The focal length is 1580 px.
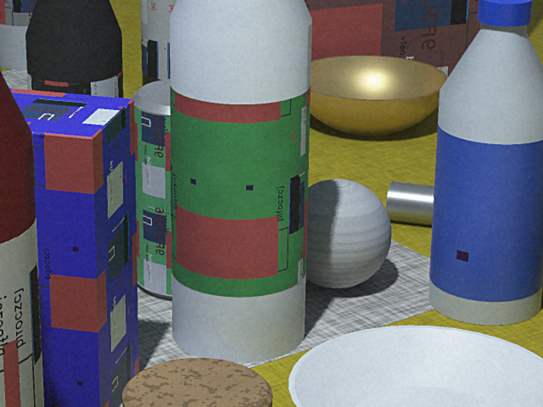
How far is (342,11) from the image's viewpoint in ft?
4.27

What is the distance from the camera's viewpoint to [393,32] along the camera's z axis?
1.33 metres

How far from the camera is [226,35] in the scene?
0.81 meters

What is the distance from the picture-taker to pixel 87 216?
756 millimetres

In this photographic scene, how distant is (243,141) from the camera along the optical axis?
0.83 m

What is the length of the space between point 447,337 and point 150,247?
0.19 metres

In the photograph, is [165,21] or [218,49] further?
[165,21]

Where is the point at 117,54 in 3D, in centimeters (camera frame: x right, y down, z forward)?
(-9.6, -9.3, 98.3)

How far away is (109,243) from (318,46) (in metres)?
0.56

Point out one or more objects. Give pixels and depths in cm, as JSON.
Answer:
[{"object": "bowl", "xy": [375, 86], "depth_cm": 130.4}]

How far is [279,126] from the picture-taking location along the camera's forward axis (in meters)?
0.83

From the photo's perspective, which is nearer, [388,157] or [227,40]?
[227,40]

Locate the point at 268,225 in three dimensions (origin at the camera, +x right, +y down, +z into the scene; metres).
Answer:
(-0.002, 0.012, 0.848)

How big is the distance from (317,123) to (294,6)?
448 millimetres

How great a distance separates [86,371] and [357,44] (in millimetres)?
598

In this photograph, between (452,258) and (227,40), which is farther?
(452,258)

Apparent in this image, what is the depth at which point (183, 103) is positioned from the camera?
0.83 metres

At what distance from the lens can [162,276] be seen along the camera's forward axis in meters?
0.94
